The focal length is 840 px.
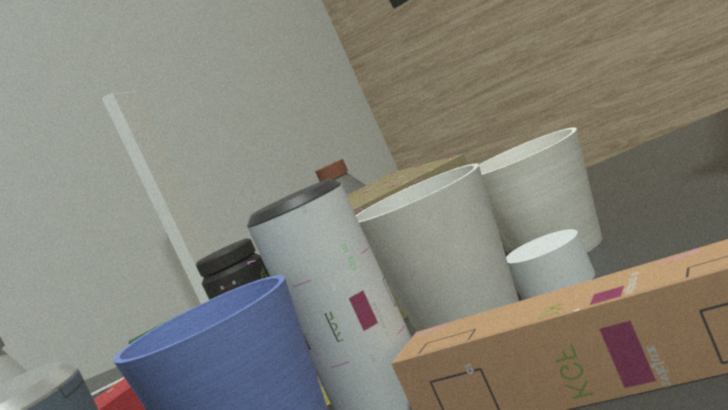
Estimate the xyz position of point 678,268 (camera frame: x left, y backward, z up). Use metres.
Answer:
(-0.132, -0.352, -0.027)

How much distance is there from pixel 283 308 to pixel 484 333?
93 mm

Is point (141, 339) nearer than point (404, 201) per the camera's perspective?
Yes

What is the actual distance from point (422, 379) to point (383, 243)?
0.326 ft

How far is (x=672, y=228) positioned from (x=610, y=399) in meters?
0.241

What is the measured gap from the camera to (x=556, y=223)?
596 millimetres

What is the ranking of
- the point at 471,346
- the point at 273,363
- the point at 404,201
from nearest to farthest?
the point at 273,363 < the point at 471,346 < the point at 404,201

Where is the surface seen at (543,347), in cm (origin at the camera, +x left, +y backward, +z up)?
(-7.9, -37.0, -6.3)

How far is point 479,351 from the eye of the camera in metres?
0.383

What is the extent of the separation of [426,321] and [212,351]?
173 millimetres

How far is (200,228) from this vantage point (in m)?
2.846

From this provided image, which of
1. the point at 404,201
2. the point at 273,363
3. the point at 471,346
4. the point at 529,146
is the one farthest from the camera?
the point at 529,146

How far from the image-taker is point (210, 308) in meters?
0.423

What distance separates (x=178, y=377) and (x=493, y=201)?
321 mm

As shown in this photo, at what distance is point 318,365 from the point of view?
425 mm

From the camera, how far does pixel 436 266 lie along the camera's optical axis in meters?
0.469

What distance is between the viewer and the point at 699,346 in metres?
0.343

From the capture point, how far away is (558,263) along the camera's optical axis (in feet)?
1.741

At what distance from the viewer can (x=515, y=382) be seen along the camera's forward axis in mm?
380

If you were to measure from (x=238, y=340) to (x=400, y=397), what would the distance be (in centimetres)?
10.7

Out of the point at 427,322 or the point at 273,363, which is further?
the point at 427,322

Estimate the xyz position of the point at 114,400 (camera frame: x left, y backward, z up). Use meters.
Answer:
(0.181, -0.607, -0.141)
